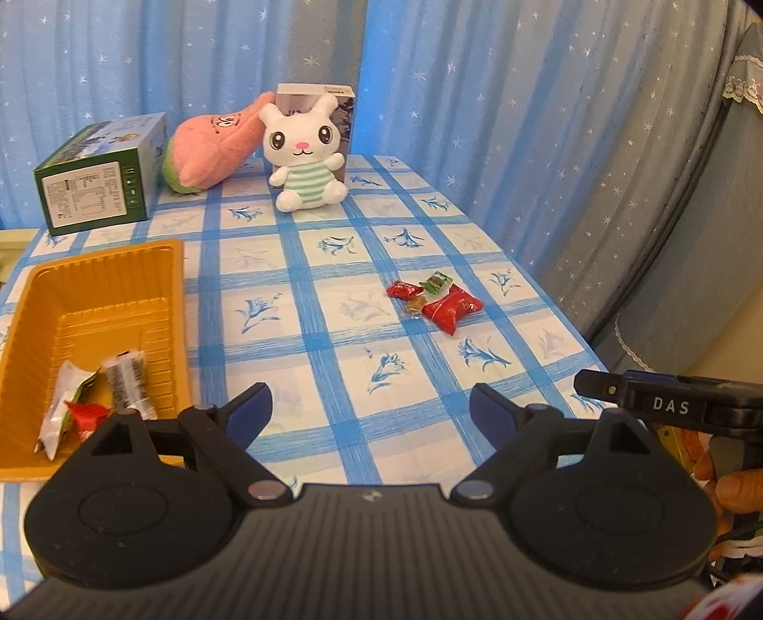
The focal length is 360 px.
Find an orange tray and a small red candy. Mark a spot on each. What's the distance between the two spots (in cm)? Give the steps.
Orange tray: pixel (103, 266), depth ≈ 32.5 cm
Small red candy: pixel (402, 289), depth ≈ 44.3 cm
Difference in the image plane ≈ 35.0 cm
Depth difference = 44.3 - 32.5 = 11.8 cm
Straight-line distance = √(difference in the image plane² + depth difference²) = √(35.0² + 11.8²) = 36.9 cm
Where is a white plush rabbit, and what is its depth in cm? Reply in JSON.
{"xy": [305, 152], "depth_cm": 50.4}
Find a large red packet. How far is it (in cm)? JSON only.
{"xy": [452, 307], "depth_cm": 41.4}
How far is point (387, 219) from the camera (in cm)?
58.5
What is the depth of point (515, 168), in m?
0.878
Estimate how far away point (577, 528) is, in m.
0.044
